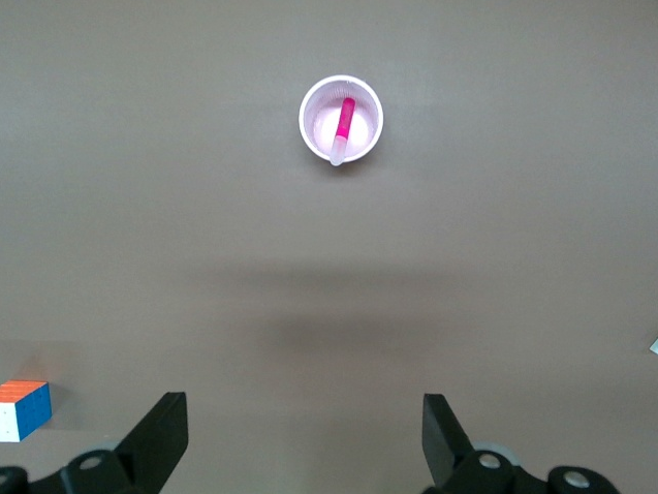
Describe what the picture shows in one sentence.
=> A plain grey surface seen from above holds a white cup with a pink marker-like item inside and a multicoloured cube at the left edge, with two black gripper fingers at the bottom.
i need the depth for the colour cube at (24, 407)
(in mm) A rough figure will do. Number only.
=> 564
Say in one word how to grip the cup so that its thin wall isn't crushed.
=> Gently
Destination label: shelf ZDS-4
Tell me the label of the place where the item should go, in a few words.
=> Shelf ZDS-4
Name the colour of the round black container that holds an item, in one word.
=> White
